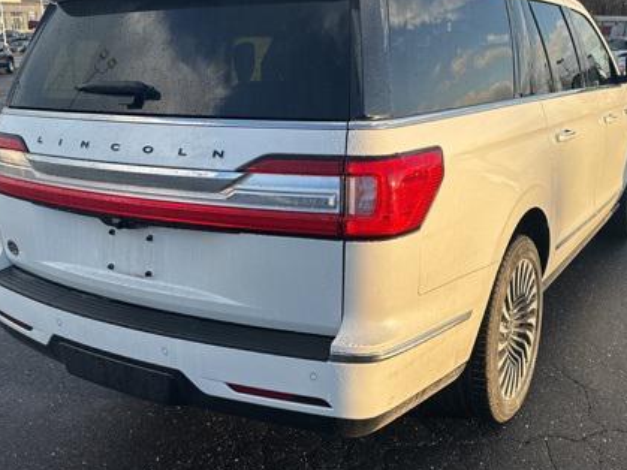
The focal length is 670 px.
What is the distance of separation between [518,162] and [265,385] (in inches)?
56.2

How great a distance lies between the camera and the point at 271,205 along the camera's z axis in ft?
6.55

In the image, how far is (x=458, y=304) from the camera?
236 centimetres

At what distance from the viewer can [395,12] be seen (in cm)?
218

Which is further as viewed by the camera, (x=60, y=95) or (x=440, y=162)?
(x=60, y=95)

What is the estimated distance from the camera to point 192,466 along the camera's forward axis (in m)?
2.79

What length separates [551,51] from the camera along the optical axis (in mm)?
3515

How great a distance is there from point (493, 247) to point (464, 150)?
0.43 m

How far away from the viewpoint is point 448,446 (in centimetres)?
287

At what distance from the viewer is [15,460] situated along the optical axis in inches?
112

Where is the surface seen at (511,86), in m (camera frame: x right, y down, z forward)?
(0.87, -0.66, 2.95)

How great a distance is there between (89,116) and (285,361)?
1.12 meters

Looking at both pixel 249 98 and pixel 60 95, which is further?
pixel 60 95

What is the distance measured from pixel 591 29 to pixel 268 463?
11.6 feet

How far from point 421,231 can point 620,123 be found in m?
3.25

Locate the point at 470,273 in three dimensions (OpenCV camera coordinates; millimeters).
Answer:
(563, 136, 2402)

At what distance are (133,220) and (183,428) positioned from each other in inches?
47.7

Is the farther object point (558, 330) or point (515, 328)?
point (558, 330)

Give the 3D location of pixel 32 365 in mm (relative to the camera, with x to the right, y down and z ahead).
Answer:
(-1503, 699, 3622)

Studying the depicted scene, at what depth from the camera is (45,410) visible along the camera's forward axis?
321cm

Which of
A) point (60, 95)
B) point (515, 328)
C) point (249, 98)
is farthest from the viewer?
point (515, 328)

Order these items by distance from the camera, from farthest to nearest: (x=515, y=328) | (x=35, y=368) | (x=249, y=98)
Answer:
1. (x=35, y=368)
2. (x=515, y=328)
3. (x=249, y=98)

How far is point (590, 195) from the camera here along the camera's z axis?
4078 mm
